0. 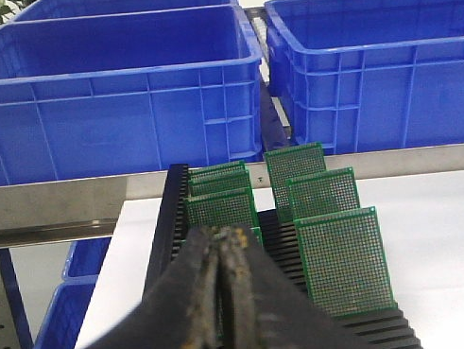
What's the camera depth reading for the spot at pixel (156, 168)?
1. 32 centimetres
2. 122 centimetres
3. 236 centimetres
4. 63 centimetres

4

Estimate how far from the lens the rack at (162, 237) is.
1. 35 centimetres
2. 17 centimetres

1

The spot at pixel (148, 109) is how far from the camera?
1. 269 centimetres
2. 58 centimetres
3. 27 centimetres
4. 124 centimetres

2

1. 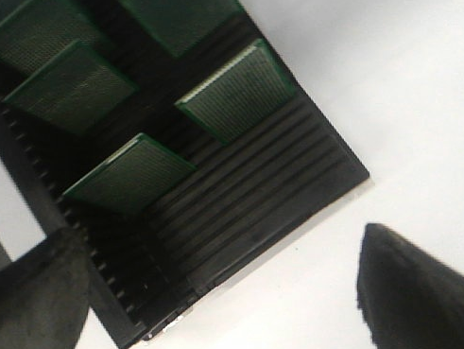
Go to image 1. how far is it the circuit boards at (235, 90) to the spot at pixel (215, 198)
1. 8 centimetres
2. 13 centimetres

1

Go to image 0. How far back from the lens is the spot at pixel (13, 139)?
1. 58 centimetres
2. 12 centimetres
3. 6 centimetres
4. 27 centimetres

1

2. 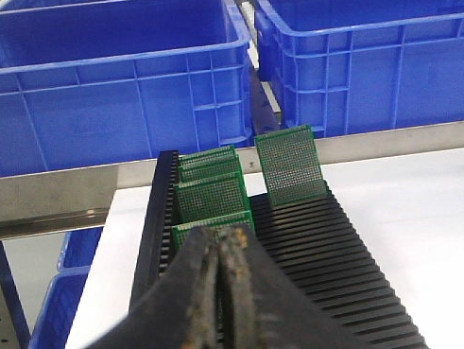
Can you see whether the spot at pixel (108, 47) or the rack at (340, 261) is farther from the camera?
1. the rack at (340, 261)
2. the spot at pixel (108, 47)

2

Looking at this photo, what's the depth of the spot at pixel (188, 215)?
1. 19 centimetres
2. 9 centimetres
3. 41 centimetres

3

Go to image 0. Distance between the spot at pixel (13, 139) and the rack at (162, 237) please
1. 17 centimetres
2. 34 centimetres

2

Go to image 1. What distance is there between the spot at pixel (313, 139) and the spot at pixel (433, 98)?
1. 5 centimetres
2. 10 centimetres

2

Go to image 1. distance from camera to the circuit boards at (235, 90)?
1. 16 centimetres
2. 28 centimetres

2

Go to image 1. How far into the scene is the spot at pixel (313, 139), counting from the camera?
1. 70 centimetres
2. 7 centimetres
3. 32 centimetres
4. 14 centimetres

3

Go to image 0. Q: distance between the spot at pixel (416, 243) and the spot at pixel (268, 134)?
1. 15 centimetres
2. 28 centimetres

2

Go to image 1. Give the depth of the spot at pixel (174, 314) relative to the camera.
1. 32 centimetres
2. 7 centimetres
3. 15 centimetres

1

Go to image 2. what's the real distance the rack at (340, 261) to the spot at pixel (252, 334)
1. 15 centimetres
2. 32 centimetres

2

